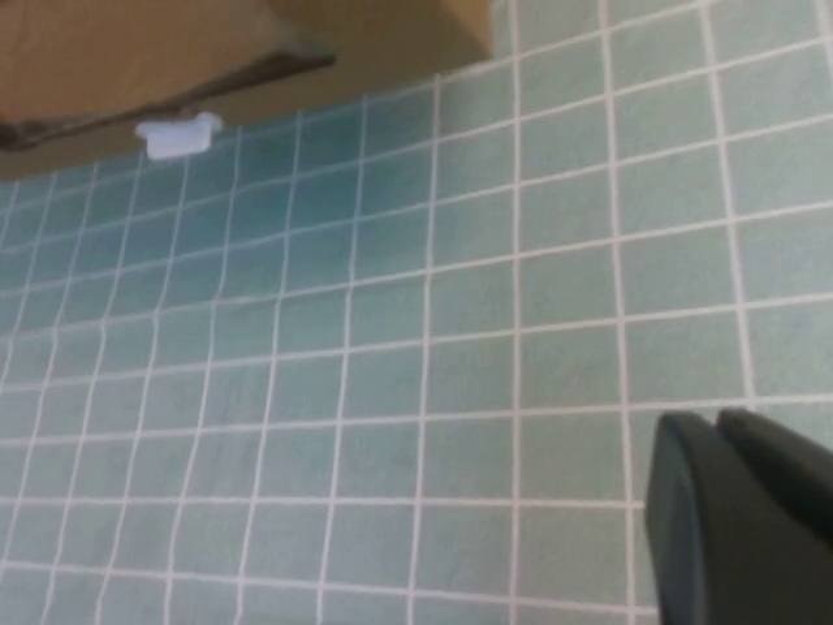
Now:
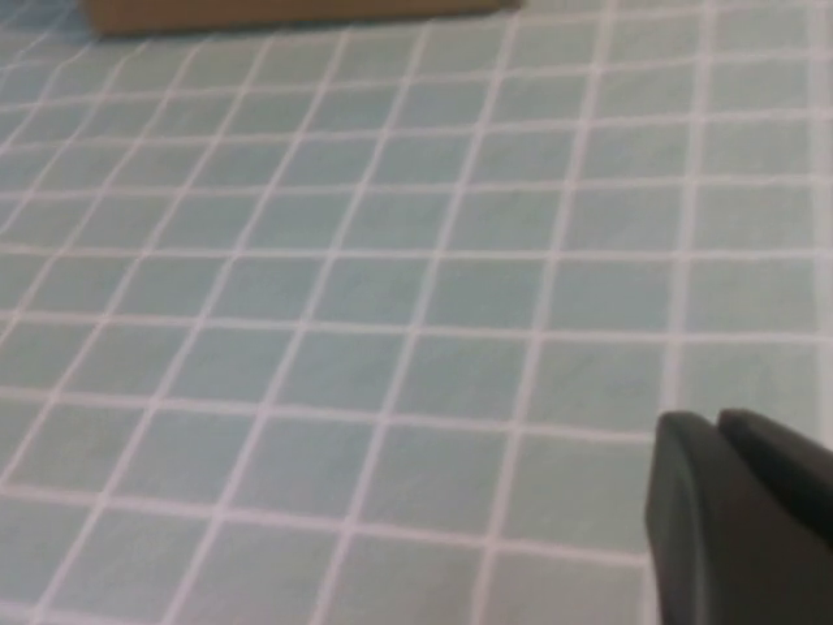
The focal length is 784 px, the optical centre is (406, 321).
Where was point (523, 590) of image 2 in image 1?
hidden
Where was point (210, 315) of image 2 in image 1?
[431, 334]
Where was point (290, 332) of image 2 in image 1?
[506, 341]
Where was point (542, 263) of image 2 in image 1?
[724, 229]
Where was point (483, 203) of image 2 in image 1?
[649, 170]
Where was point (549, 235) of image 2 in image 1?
[725, 195]
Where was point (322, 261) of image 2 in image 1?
[511, 262]
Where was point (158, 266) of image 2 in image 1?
[369, 291]
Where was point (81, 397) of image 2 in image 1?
[354, 427]
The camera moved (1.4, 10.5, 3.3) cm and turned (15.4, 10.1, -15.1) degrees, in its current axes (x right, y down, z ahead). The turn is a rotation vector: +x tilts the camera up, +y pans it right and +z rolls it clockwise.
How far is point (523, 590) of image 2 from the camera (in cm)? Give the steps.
Match in image 1: hidden, so can't triangulate
Depth ≈ 23.1 cm
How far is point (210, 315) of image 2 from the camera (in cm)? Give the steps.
Match in image 1: (431, 334)
Lens distortion: small
Without the rotation = (431, 334) rotated by (-15.4, -10.1, 15.1) degrees = (257, 538)
Disparity in y = 538 − 315 = 223 px
Pixels from centre = 538 − 321 = 217 px
Depth = (focal length × move down − pixels from centre × move ahead) ÷ disparity = (784 × 10.5 − 217 × 3.3) ÷ 223 = (8232 − 716.1) ÷ 223 = 7515.9 ÷ 223 = 33.7 cm
